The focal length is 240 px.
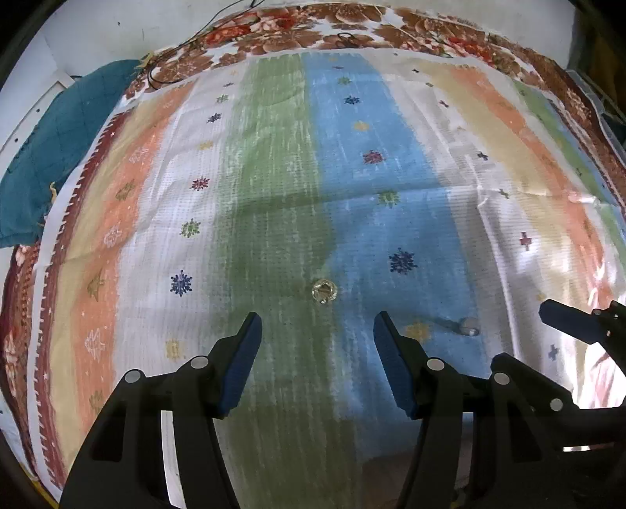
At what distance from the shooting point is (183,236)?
20.5 centimetres

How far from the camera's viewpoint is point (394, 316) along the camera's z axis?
16.8cm

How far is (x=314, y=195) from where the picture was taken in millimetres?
213

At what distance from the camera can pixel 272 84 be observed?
299mm

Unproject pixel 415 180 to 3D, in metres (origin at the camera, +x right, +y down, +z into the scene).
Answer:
(0.095, -0.075, 0.210)

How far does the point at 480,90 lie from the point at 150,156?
0.59 metres

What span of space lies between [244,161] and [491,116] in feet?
1.25

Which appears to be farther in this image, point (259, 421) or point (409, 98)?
point (409, 98)

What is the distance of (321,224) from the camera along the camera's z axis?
0.661ft

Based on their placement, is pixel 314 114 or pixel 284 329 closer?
pixel 284 329

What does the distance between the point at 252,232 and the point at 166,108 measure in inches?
14.10

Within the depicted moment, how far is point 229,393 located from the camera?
0.229ft

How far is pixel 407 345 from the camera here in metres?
0.09

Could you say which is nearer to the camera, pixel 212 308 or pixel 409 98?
pixel 212 308

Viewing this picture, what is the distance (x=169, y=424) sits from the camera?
133 mm

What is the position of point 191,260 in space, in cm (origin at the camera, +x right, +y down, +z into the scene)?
(-11.2, 0.2, 19.4)

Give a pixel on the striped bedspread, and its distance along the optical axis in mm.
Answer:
[273, 203], 213 mm

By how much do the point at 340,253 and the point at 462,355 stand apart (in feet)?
0.42
